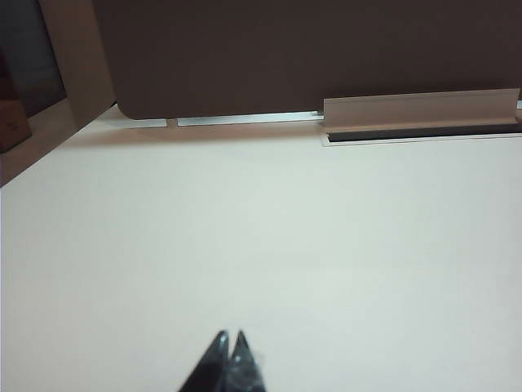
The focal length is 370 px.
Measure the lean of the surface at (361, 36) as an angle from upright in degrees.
3
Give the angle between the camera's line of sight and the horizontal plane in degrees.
28
